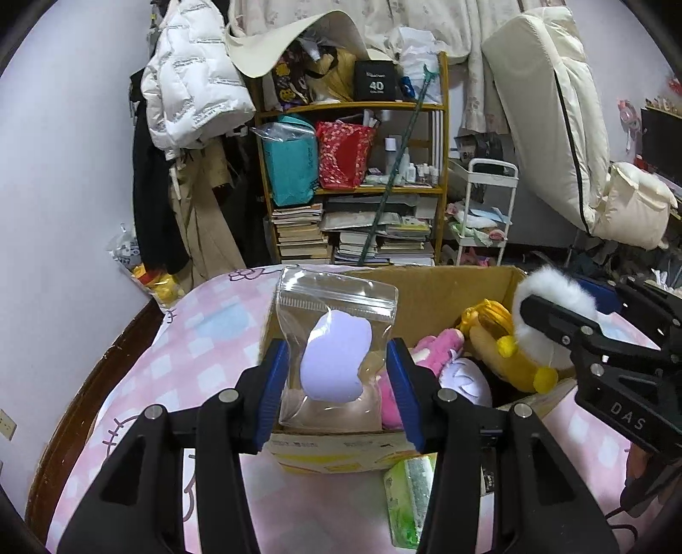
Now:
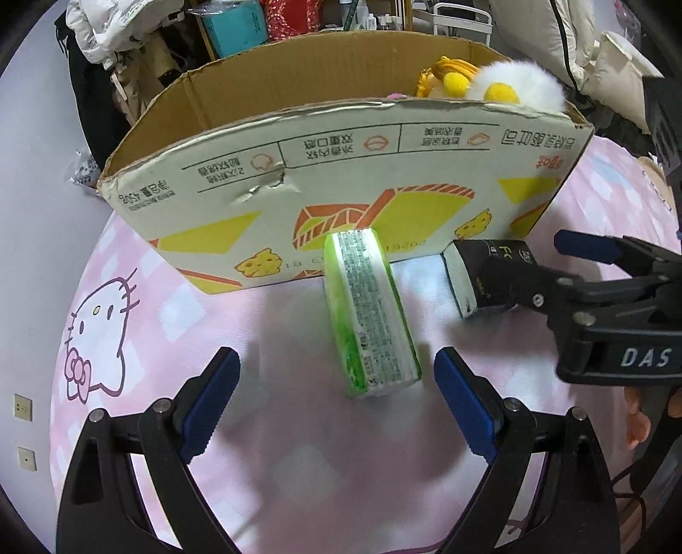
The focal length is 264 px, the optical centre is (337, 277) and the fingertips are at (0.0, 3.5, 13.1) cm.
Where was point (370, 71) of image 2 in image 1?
[436, 304]
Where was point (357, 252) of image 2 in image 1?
[419, 473]
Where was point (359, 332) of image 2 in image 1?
[417, 519]
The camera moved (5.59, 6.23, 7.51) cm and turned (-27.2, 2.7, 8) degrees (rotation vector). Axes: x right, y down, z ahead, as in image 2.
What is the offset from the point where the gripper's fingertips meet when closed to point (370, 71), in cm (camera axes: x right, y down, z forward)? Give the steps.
Match in image 1: (436, 304)
Lens distortion: too large to triangulate
Estimated depth ~ 16.4 cm
Right of the camera ~ 2.7 cm
Down from the camera ~ -16.7 cm
Offset = (right, down, depth) - fingertips = (2.7, -16.7, 16.4) - (0.0, 3.5, 13.1) = (2.7, -20.2, 3.3) cm
Would closing now pinch that exact spot? no
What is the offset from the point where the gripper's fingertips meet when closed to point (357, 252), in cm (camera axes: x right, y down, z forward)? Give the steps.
Match in image 1: (419, 473)
Lens distortion: too large to triangulate
Estimated depth ~ 11.9 cm
Right of the camera = (x - centre x) * depth / focal length = (357 - 337) * 11.9 / 264 = 0.9 cm
Down from the camera = (y - centre y) * depth / focal length = (252 - 277) * 11.9 / 264 = -1.1 cm
Offset = (right, down, depth) - fingertips = (0.9, -1.1, 11.9) - (0.0, 3.5, 13.1) = (0.9, -4.6, -1.2) cm
Would closing now pinch that exact spot? no
